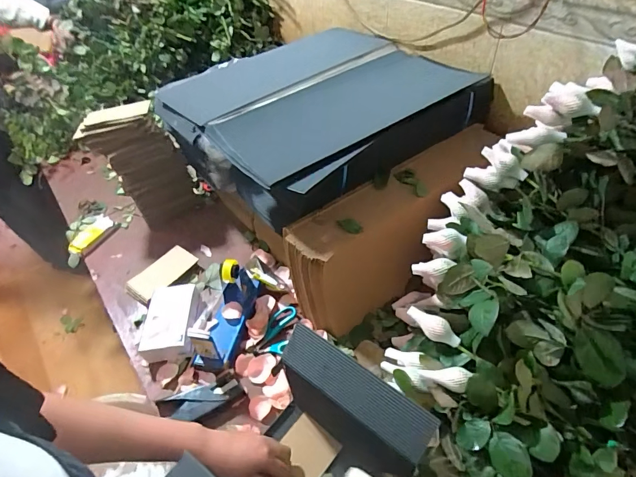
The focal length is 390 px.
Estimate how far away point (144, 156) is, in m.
0.932
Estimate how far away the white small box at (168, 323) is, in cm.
79.1
